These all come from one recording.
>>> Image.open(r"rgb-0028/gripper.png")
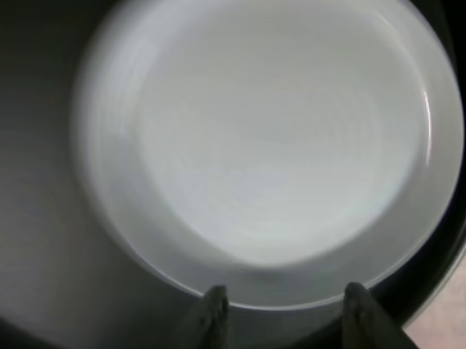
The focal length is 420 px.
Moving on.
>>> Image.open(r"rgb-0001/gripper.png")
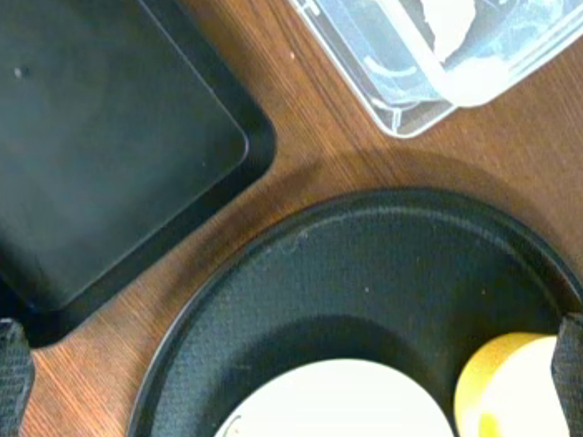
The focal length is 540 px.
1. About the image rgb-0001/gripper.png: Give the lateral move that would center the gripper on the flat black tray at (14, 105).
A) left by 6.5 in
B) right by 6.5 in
A
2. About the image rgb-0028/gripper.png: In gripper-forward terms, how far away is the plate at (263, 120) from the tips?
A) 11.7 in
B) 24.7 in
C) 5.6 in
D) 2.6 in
C
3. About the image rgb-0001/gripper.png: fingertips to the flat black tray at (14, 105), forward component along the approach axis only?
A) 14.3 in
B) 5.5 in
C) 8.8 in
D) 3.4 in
C
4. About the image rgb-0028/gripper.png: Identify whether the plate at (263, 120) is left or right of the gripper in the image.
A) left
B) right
A
